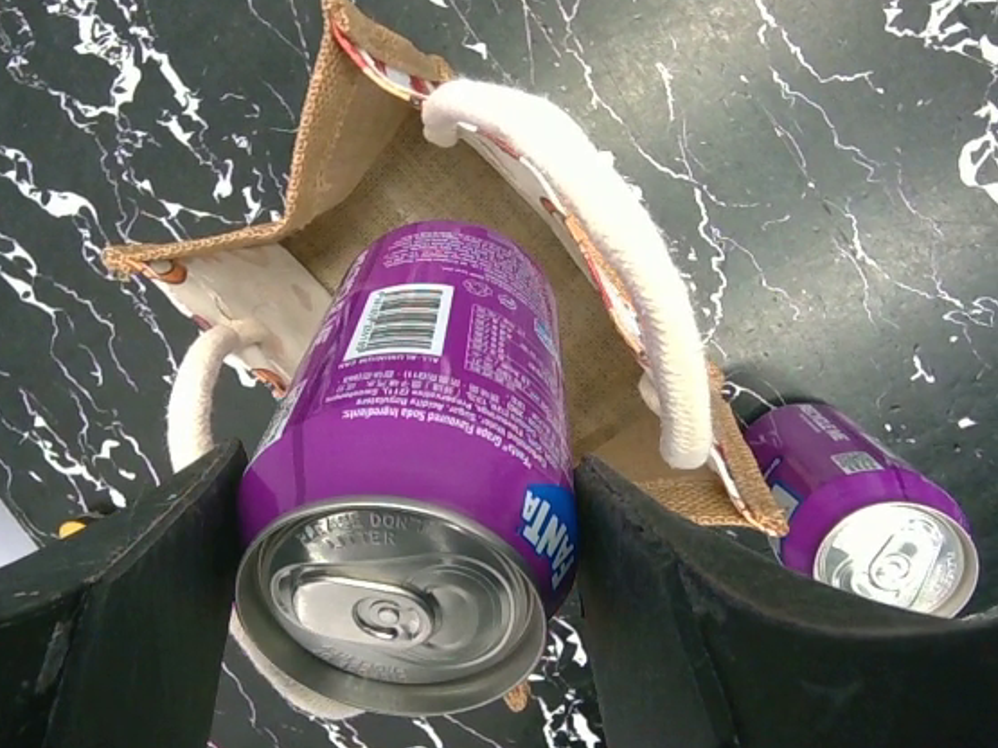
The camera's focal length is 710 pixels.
1. open gripper how much for the purple soda can at pixel <407, 525>? Tell me briefly.
Probably around 57 millimetres.
2. How long is the purple soda can at pixel <407, 525>, as best you can tell? Tell me briefly.
Roughly 114 millimetres at its longest.
3. In terms of depth, which comes first from the camera: the canvas bag at pixel <376, 193> or the purple soda can at pixel <407, 525>? Answer in a sentence.
It's the purple soda can.
4. What's the as-the-crow-flies distance from the canvas bag at pixel <376, 193> to the purple soda can at pixel <407, 525>? Tell me briefly.
290 millimetres
